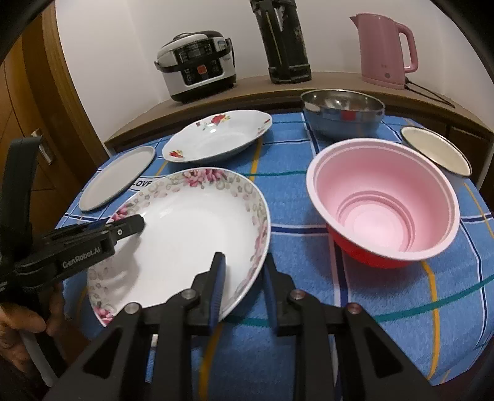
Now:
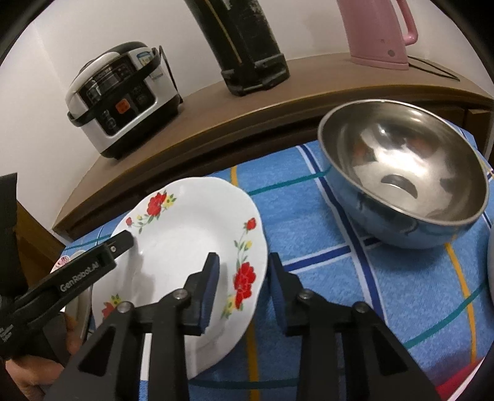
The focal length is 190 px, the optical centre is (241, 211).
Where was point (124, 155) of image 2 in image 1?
[188, 102]
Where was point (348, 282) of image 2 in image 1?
[306, 148]
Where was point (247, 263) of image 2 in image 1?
[262, 129]
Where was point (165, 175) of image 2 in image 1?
hidden
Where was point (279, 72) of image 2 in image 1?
[304, 75]
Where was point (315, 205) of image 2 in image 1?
[299, 129]
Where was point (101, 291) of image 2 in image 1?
[170, 148]
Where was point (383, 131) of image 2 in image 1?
[339, 102]
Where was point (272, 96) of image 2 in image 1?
[294, 86]
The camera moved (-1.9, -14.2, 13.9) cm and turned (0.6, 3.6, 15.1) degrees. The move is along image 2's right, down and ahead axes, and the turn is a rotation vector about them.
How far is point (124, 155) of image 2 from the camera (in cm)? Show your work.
Match in image 1: (188, 102)
Lens distortion: too large to triangulate
Depth ≈ 30.9 cm
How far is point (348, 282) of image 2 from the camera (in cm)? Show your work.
Match in image 1: (306, 148)
Lens distortion: too large to triangulate
Depth ≈ 9.8 cm
